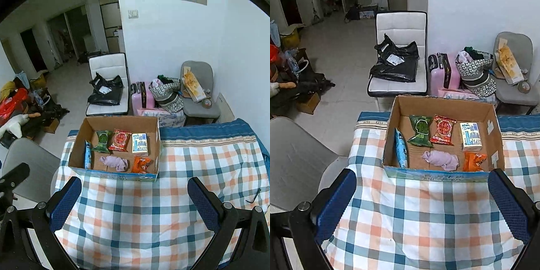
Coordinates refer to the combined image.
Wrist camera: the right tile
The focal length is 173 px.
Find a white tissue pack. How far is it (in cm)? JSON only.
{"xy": [471, 136], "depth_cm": 54.4}
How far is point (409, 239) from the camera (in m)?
0.386
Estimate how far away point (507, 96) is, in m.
1.168
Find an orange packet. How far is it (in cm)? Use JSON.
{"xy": [473, 161], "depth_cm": 49.0}
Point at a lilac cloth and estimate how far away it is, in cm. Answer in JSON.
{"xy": [441, 159], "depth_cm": 51.3}
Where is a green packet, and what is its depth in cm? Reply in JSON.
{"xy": [420, 131], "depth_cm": 55.3}
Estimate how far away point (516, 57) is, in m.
1.236
